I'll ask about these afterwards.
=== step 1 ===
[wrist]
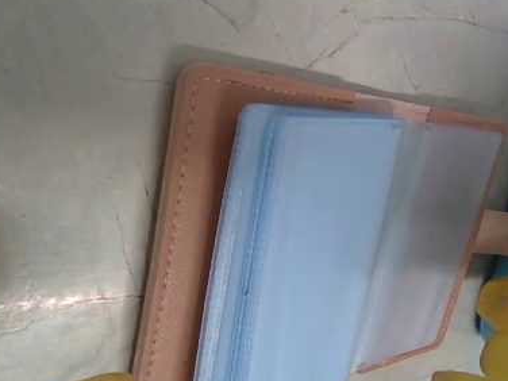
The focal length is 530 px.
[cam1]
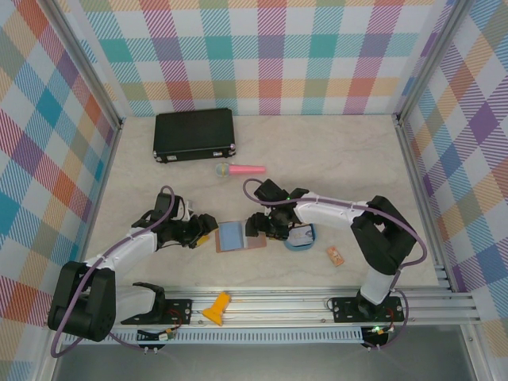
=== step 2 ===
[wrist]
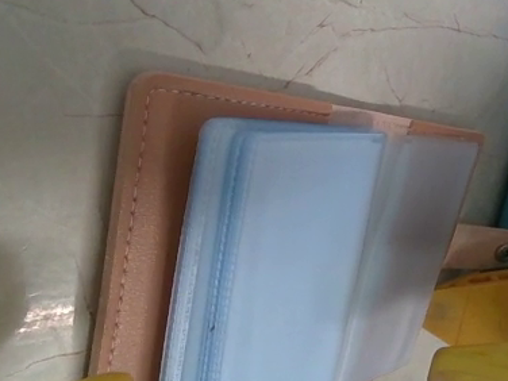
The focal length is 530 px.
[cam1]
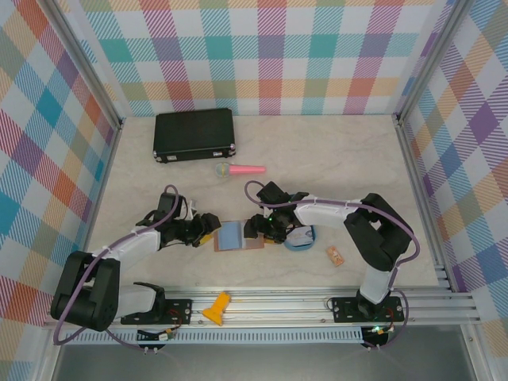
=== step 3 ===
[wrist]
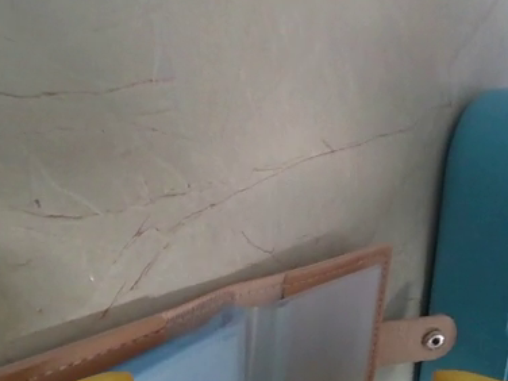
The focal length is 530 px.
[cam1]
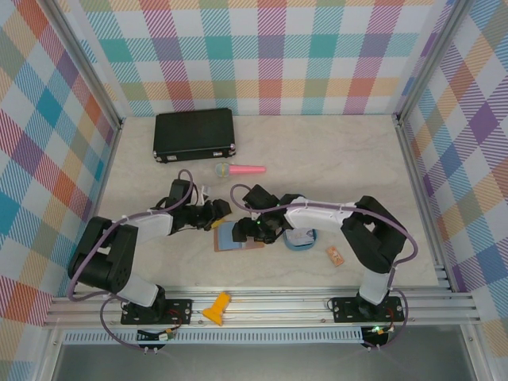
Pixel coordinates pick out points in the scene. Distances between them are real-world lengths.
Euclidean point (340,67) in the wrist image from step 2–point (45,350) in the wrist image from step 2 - 0.100m.
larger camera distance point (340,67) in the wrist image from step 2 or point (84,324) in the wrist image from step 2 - Point (340,67) in the wrist image from step 2.
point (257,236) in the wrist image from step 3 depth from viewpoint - 0.150m.
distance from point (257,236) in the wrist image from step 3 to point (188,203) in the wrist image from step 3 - 0.030m.
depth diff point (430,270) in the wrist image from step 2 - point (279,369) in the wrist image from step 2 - 0.068m.
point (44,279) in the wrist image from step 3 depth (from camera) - 0.102m.
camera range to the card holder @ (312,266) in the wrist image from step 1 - 0.148m.
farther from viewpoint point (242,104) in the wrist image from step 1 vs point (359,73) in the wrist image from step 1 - Point (359,73) in the wrist image from step 1.
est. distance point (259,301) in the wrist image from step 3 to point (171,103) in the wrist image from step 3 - 0.061m.
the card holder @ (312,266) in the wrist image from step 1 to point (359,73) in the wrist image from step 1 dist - 0.059m.
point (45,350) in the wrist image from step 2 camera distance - 0.105m.
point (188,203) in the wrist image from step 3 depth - 0.127m.
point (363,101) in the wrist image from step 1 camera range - 0.155m.
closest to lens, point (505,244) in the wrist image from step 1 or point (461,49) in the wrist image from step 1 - Point (461,49) in the wrist image from step 1.
